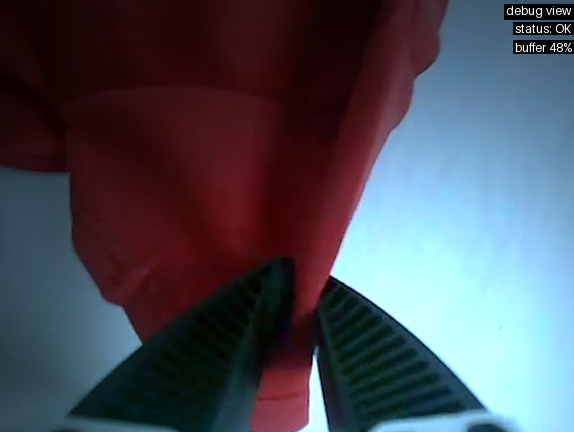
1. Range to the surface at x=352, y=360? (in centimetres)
~9.9 cm
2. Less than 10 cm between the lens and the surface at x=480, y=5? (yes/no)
no
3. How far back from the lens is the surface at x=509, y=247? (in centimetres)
~22.3 cm
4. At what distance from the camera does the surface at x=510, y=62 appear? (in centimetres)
~20.5 cm
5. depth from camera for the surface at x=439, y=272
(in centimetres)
~22.7 cm
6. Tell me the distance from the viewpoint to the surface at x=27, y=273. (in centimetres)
~23.7 cm
